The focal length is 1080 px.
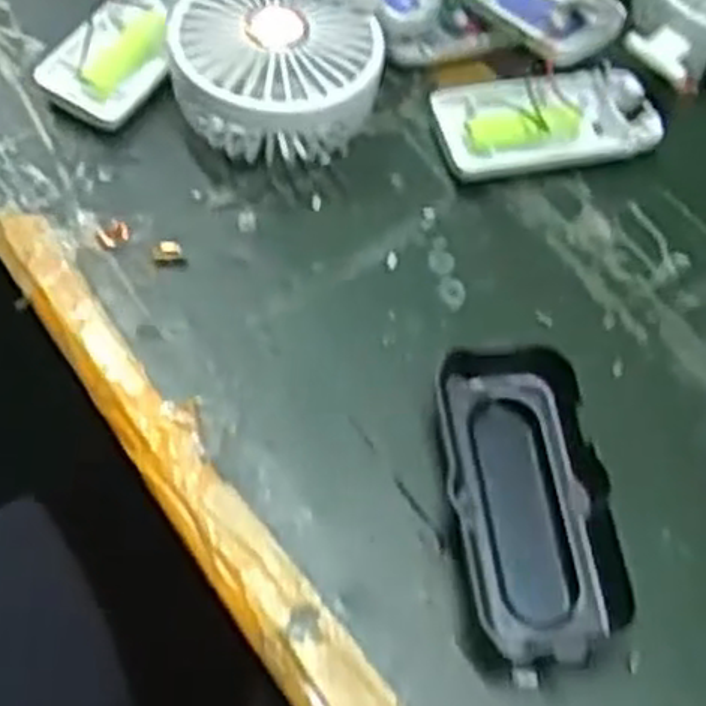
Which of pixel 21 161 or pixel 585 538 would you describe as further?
pixel 21 161

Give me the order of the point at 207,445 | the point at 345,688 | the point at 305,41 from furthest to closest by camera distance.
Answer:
the point at 305,41 > the point at 207,445 > the point at 345,688

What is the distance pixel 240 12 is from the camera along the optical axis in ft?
1.43

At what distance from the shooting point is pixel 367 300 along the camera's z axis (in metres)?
0.42

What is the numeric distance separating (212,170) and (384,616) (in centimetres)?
19.9

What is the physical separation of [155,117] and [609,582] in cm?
26.7

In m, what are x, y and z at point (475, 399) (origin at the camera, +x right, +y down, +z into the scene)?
(0.045, 0.017, 0.398)

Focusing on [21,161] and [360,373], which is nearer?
[360,373]

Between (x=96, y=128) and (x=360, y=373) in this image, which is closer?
(x=360, y=373)

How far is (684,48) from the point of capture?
464mm

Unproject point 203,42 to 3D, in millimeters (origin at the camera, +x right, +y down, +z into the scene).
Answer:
(-61, -126, 430)

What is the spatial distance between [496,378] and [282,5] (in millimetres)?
183

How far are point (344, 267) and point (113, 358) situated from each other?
0.10 metres

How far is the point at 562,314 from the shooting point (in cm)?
42.6

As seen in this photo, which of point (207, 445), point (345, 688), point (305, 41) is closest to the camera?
point (345, 688)

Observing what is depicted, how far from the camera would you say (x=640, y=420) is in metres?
0.40

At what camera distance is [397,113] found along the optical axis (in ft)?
1.55

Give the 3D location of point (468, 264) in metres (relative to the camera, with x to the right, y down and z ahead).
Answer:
(0.046, -0.036, 0.435)

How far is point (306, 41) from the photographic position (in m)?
0.43

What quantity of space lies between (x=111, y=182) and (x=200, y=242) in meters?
0.05

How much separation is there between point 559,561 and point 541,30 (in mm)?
220

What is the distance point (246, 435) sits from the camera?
0.39 meters

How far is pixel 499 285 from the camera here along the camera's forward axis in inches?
17.00
